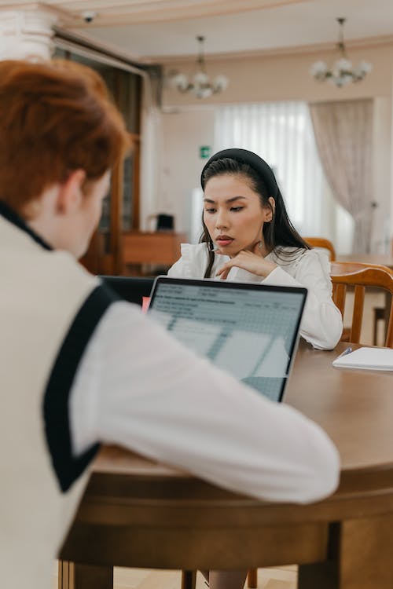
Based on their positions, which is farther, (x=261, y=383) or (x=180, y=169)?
(x=180, y=169)

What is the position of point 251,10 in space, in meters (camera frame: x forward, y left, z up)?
(7.36, -0.55, 2.83)

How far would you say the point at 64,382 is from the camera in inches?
26.8

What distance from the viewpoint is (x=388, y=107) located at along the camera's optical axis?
9.36m

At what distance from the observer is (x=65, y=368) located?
2.23ft

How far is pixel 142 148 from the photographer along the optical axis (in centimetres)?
1056

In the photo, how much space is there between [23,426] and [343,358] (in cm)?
100

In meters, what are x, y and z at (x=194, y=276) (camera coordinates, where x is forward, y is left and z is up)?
(2.07, 0.01, 0.05)

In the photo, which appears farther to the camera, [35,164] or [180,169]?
[180,169]

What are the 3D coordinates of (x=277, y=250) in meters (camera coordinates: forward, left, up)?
(2.00, -0.22, 0.12)

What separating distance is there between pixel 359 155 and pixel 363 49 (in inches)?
51.2

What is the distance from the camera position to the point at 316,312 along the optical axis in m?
1.73

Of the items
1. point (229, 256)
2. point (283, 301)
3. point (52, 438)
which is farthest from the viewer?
point (229, 256)

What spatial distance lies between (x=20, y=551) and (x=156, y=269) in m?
9.62

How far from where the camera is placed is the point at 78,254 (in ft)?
2.76

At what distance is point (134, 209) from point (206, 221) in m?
8.65

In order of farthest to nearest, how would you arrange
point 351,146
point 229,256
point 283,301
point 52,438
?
point 351,146 > point 229,256 > point 283,301 > point 52,438

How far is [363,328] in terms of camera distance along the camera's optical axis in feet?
15.7

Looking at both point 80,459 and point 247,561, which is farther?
point 247,561

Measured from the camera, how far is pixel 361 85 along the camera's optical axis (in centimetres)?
918

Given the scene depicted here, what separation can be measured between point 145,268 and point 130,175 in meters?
1.35

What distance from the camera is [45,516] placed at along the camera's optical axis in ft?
2.33

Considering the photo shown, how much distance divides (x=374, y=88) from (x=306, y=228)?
201cm
